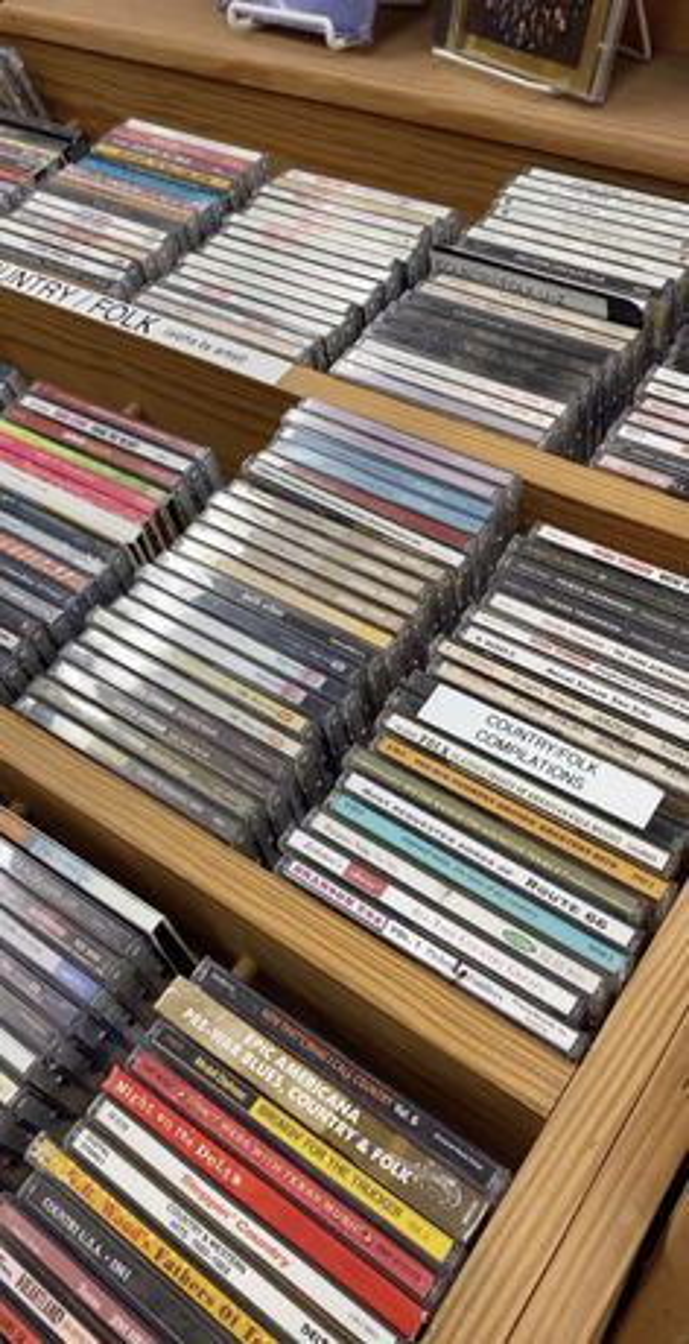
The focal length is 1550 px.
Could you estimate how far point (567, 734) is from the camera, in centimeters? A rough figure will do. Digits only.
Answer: 65
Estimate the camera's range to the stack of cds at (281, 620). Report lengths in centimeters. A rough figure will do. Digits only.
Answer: 71
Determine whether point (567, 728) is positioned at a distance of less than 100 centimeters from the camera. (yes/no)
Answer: yes
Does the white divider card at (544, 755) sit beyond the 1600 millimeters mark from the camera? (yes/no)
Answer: no
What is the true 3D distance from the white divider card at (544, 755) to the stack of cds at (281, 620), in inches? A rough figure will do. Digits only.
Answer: 6
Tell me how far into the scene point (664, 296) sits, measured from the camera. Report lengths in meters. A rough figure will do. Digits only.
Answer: 0.77
